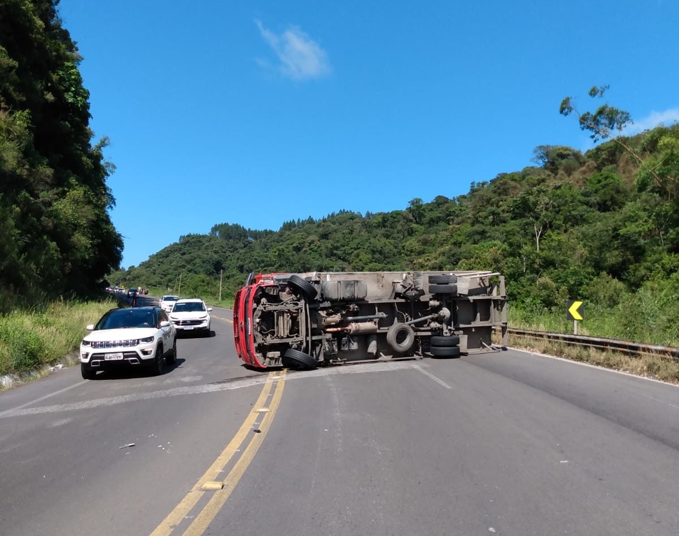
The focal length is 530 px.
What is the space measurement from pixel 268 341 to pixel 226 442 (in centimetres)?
570

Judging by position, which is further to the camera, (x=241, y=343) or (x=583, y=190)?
(x=583, y=190)

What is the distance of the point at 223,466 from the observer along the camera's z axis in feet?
18.7

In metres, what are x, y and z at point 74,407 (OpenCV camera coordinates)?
(-4.48, 2.36, 8.92)

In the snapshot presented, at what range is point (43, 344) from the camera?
13.7m

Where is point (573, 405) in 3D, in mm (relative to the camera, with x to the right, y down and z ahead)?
(3754, 2210, 8477)

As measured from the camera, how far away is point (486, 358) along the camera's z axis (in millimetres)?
14133

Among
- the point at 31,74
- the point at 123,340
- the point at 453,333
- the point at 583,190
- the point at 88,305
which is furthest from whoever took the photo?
the point at 583,190

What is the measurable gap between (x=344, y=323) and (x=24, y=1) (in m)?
24.9

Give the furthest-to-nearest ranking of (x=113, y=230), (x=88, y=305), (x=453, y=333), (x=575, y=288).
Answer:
(x=113, y=230)
(x=575, y=288)
(x=88, y=305)
(x=453, y=333)

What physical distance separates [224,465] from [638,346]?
10015mm

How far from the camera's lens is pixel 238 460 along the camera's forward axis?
19.3 ft

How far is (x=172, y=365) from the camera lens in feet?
47.0

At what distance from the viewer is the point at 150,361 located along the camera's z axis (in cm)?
1193

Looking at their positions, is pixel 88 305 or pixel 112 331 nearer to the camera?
pixel 112 331

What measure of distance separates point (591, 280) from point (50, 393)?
34.1m

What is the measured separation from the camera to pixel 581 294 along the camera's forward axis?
3431cm

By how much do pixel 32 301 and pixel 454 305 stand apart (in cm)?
1496

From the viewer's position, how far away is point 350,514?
449 cm

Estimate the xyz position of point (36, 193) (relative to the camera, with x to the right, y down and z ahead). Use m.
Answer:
(-14.94, -3.67, 26.05)

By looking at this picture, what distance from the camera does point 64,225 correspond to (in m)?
27.0

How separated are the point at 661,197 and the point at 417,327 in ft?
101
